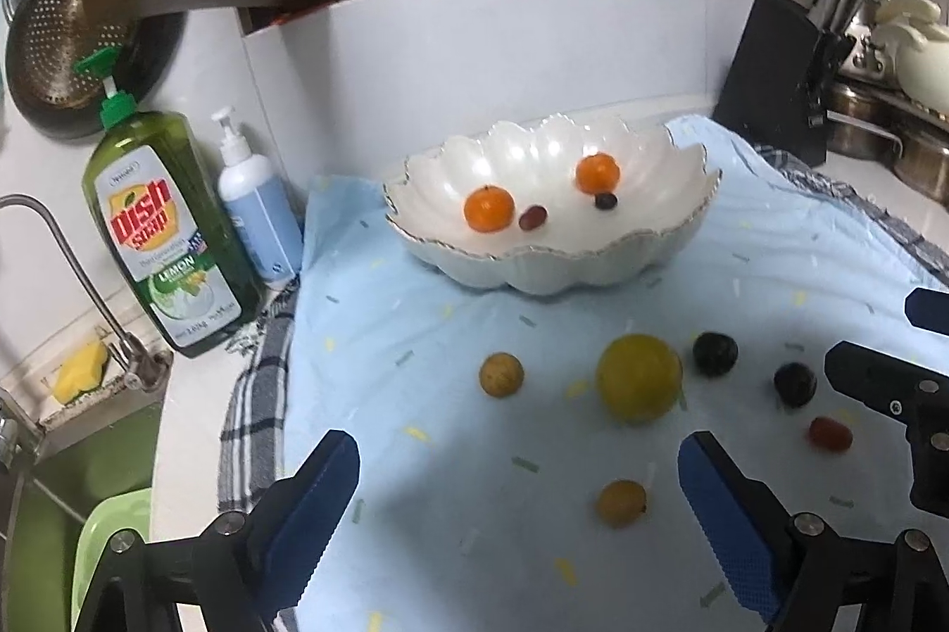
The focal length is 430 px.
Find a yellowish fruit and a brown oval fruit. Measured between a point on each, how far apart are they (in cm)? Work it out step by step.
Yellowish fruit: pixel (637, 369), depth ≈ 21.1 cm
Brown oval fruit: pixel (621, 500), depth ≈ 18.3 cm
Difference in the image plane ≈ 5.9 cm
Depth difference = 21.1 - 18.3 = 2.8 cm
Straight-line distance = sqrt(difference in the image plane^2 + depth difference^2) = sqrt(5.9^2 + 2.8^2) = 6.5 cm
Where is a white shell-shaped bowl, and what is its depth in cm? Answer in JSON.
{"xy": [661, 175], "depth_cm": 38.6}
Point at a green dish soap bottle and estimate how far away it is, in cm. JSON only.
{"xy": [160, 219], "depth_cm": 25.1}
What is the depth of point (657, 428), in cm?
22.6
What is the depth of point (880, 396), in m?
0.101
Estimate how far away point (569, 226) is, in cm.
38.3
